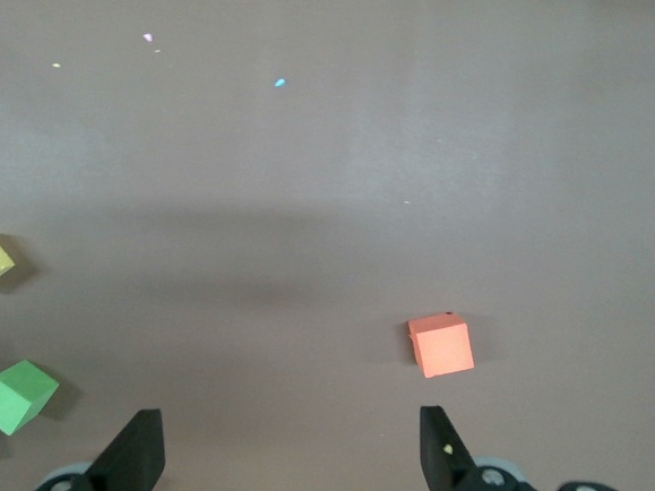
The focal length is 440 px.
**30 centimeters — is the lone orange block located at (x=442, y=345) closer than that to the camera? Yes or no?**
no

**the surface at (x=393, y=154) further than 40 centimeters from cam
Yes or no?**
yes

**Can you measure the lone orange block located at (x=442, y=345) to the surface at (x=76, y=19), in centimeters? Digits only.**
62

